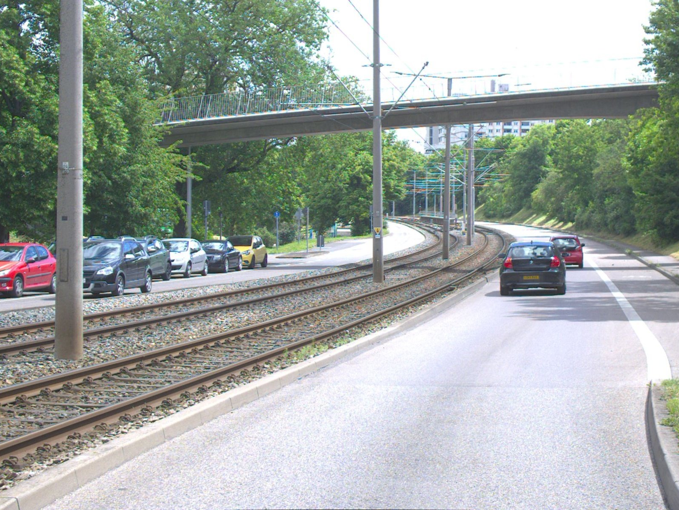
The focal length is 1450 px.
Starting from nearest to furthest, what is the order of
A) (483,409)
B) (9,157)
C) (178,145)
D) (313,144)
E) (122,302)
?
1. (483,409)
2. (122,302)
3. (9,157)
4. (178,145)
5. (313,144)

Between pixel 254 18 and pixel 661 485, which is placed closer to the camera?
pixel 661 485

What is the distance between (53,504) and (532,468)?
3250 mm

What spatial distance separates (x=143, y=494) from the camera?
331 inches

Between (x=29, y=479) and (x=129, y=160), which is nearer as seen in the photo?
(x=29, y=479)

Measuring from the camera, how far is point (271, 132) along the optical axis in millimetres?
68594

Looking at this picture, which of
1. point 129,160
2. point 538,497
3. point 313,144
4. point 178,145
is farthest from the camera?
point 313,144

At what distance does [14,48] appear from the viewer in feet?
148

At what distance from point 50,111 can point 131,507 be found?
40146 millimetres

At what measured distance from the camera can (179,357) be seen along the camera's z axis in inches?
767

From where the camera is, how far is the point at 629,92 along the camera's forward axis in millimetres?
61988

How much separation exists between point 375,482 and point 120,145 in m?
42.7

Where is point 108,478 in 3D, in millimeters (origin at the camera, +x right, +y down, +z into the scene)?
(-1415, 1358, 8900)

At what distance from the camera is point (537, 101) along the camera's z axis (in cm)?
6347

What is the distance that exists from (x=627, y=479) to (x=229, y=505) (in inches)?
102

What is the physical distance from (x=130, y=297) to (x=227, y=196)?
140 feet

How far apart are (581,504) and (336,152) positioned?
232 feet

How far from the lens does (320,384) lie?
586 inches

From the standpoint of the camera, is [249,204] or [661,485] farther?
[249,204]

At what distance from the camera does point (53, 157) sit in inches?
1806

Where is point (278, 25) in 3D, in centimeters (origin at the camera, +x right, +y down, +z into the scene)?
(-310, -1148, 7332)

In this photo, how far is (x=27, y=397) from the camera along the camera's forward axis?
1452 cm

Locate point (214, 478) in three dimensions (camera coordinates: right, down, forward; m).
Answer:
(-0.77, 1.38, 9.01)
